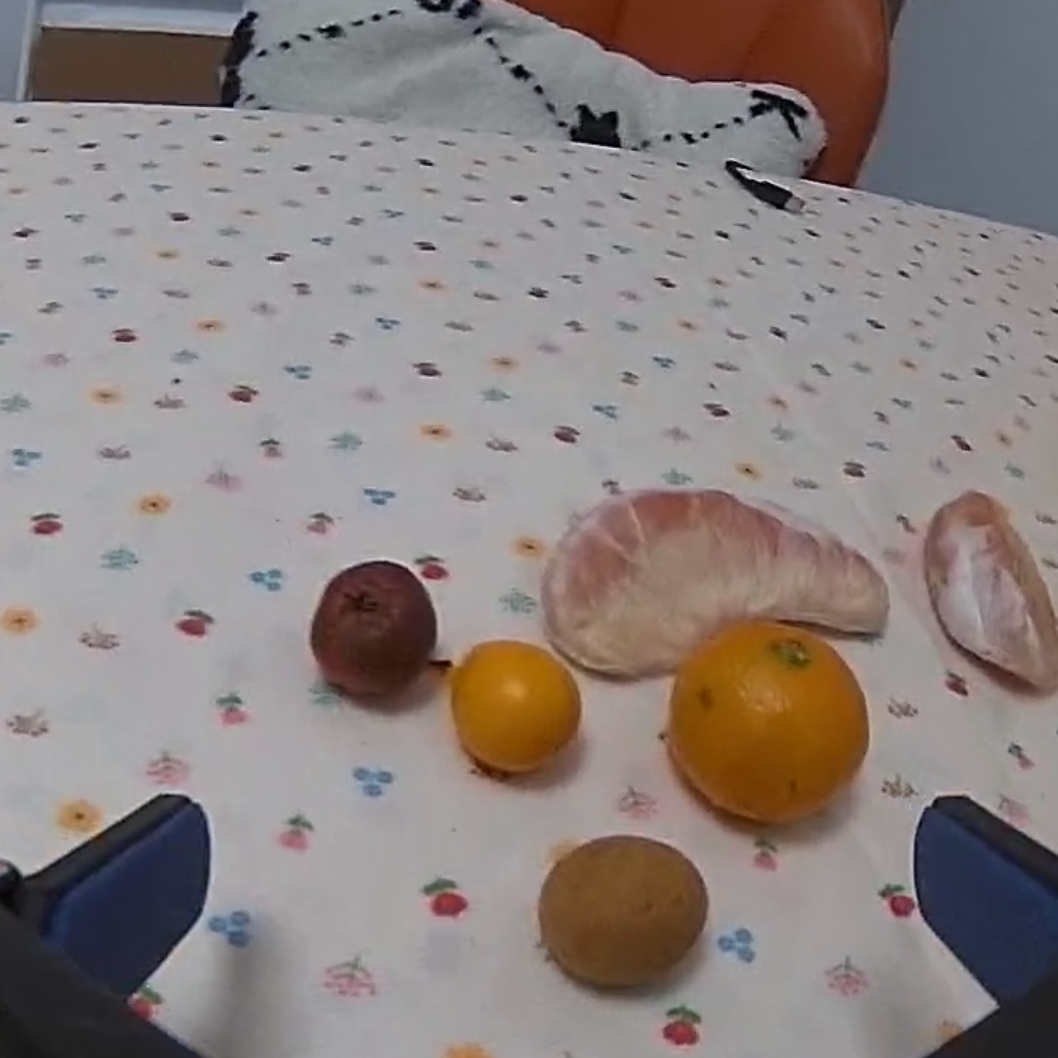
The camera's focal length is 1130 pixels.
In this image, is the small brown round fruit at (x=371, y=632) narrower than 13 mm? Nope.
